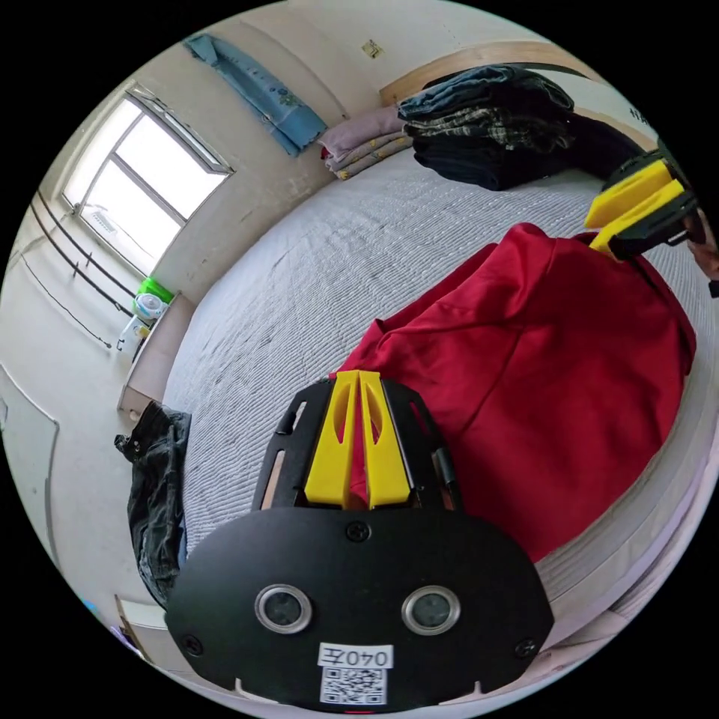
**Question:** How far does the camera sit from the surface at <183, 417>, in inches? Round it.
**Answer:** Around 23 in.

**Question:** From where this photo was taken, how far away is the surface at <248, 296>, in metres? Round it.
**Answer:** Roughly 0.85 m.

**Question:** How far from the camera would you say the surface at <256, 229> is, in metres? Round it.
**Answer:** It's about 1.71 m away.

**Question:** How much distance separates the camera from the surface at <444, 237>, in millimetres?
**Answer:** Estimated at 363 mm.

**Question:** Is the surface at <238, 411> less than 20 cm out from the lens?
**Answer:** No.

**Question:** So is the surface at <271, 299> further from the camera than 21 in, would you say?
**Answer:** Yes.

